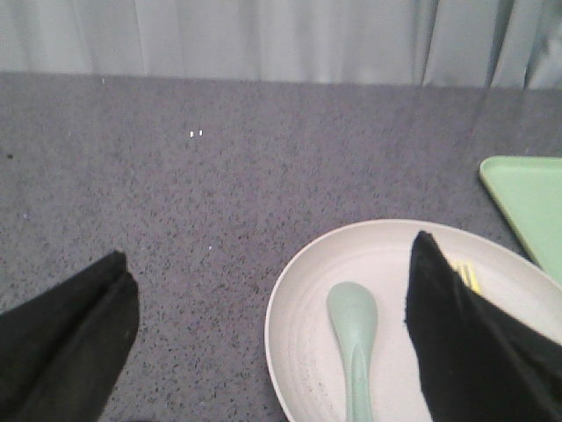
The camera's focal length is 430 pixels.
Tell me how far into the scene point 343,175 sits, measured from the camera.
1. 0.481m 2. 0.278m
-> 1. 0.481m
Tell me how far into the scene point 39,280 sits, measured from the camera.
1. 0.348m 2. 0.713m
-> 1. 0.348m
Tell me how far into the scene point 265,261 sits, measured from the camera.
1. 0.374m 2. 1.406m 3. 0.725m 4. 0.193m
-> 1. 0.374m
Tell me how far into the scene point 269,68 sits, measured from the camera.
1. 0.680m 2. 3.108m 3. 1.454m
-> 1. 0.680m
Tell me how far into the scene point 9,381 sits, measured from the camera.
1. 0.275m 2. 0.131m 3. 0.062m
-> 3. 0.062m
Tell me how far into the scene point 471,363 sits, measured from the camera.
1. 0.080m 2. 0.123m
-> 1. 0.080m
